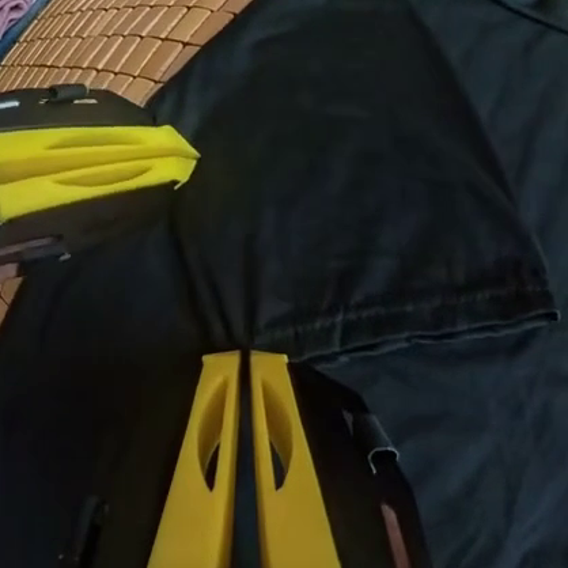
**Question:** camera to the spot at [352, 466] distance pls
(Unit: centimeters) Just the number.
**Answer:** 7.5

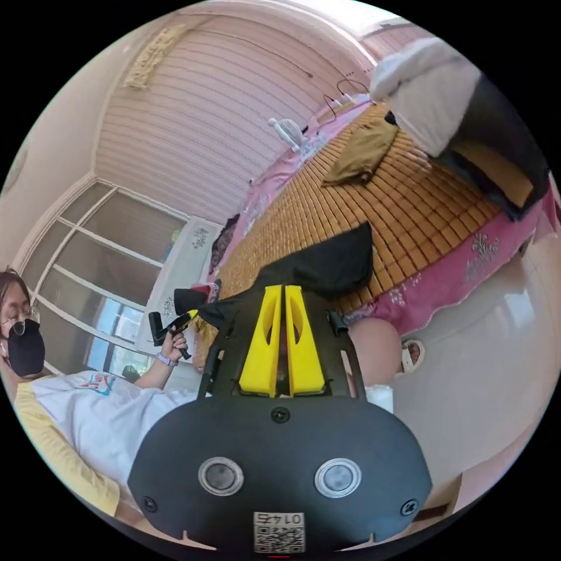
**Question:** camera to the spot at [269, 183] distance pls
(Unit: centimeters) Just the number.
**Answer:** 116.7

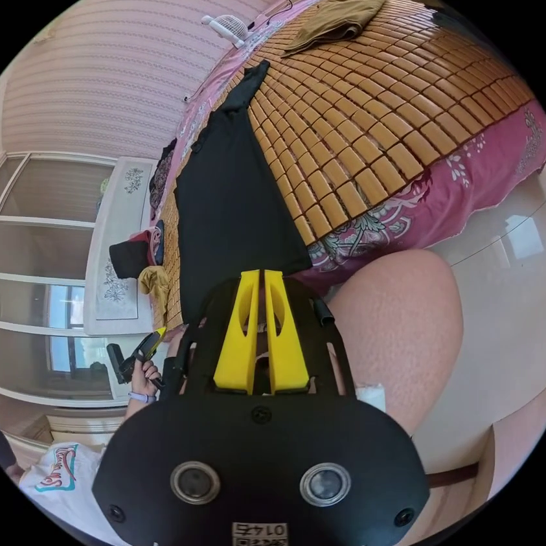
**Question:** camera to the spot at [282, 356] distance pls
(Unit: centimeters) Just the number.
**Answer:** 6.7

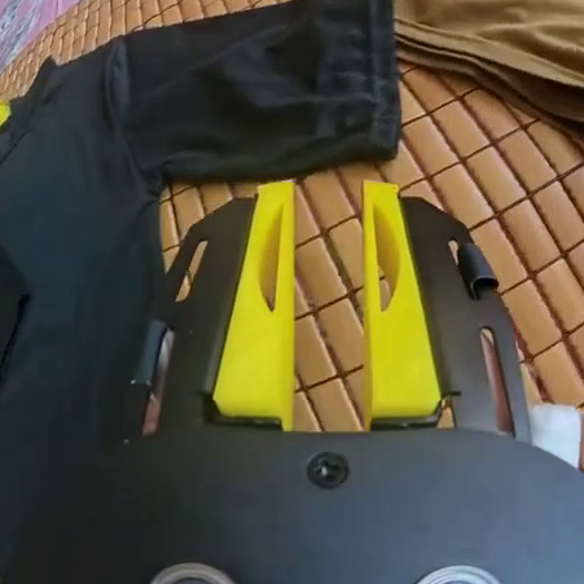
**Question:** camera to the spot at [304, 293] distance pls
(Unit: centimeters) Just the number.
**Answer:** 21.1

